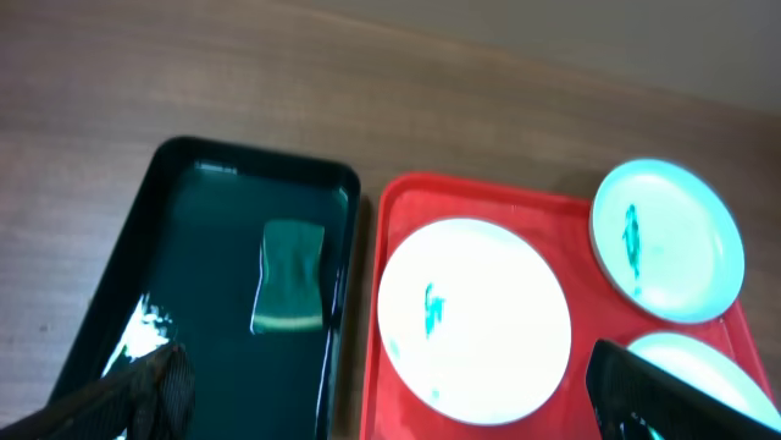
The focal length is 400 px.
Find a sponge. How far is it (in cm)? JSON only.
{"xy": [291, 275], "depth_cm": 33.4}
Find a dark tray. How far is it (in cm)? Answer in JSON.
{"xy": [195, 269], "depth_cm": 34.6}
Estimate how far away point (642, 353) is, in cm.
38.3
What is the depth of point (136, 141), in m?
0.392
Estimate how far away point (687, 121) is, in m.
0.578
